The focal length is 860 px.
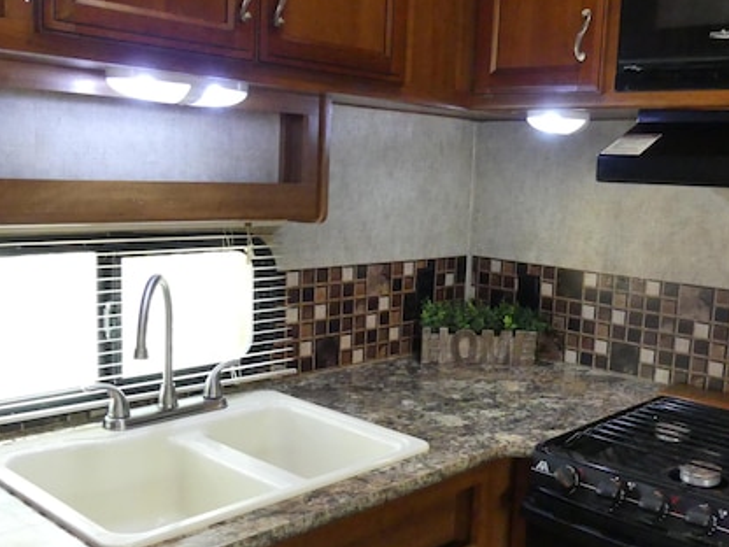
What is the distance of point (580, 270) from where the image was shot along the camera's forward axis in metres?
2.42

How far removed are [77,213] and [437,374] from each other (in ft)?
3.56

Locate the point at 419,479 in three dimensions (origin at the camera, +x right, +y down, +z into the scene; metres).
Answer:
(0.10, 0.38, 1.56)

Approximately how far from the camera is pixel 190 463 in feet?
5.84

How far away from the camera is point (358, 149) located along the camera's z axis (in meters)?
2.31

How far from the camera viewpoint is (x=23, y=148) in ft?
5.51

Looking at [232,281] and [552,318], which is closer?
[232,281]

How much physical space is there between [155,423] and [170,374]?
0.36 feet

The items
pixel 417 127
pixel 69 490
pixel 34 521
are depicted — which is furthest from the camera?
pixel 417 127

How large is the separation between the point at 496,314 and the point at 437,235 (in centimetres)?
31

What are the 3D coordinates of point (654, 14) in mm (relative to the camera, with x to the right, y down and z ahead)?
(618, -551, 1827)

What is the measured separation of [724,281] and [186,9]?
1.45 m

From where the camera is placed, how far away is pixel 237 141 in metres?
2.03

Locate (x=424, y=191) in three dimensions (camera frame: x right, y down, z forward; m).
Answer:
(0.18, -0.24, 2.52)

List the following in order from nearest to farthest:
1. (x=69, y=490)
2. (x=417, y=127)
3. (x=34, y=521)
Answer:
1. (x=34, y=521)
2. (x=69, y=490)
3. (x=417, y=127)

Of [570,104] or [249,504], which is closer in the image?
[249,504]

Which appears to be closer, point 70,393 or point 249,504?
point 249,504

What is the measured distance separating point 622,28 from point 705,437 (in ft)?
2.97

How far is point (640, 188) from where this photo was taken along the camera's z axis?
229 cm

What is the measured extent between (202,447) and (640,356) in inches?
48.0

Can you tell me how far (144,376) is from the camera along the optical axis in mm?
1942

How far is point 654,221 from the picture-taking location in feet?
7.43

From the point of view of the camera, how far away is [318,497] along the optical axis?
1.46 meters
